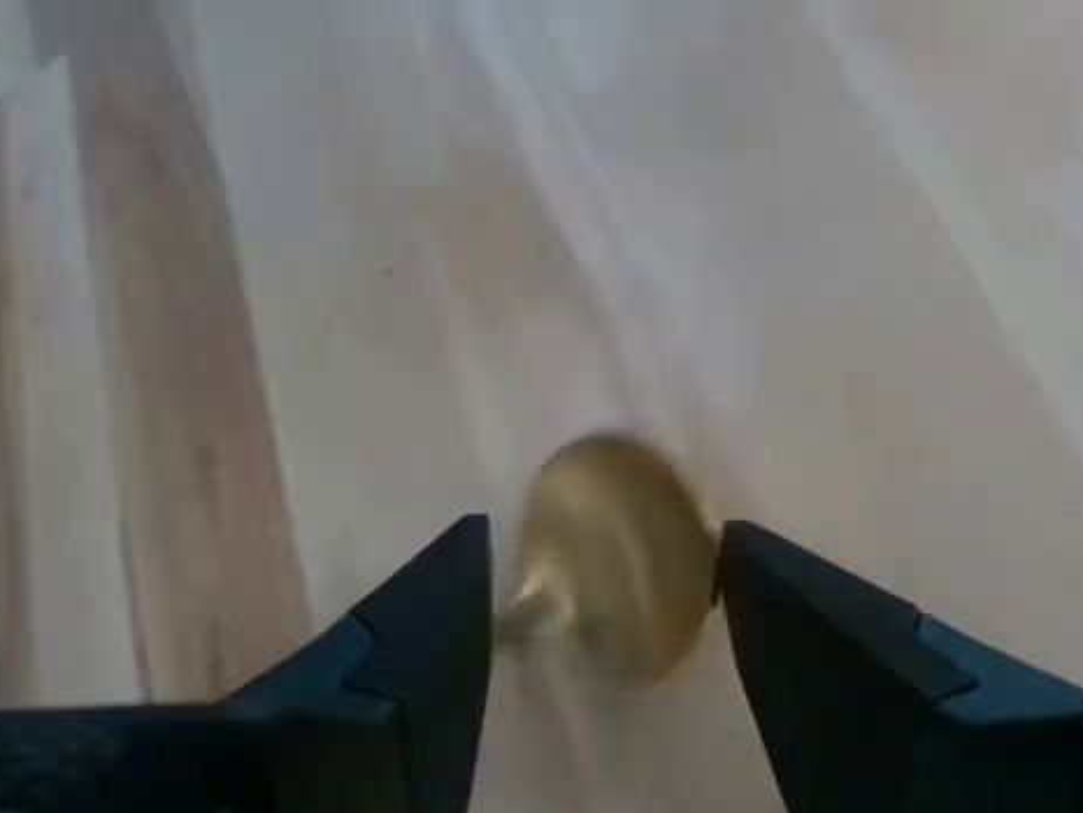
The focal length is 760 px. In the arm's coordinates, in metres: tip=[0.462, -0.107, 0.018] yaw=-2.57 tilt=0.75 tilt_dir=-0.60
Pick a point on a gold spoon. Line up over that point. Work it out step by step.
Gold spoon: at (617, 591)
Where the gripper would land: (632, 549)
Gap right in the image ≈ -0.004 m
Gap up in the image ≈ -0.006 m
Image right, in the arm's axes = (cos(yaw), sin(yaw)) = (cos(-2.57), sin(-2.57)) = (-0.841, -0.541)
Image up, in the arm's axes = (-sin(yaw), cos(yaw)) = (0.541, -0.841)
Move = gap right · image right + gap up · image up = -0.004 · (-0.841, -0.541) + (-0.006) · (0.541, -0.841) = (0.000, 0.007) m
New position = tip + move = (0.462, -0.107) + (0.000, 0.007) = (0.462, -0.100) m
Distance to move = √(0.000² + 0.007²) = 0.007 m
Lined up to begin with (within 0.02 m)? 0.007 < 0.02, so yes
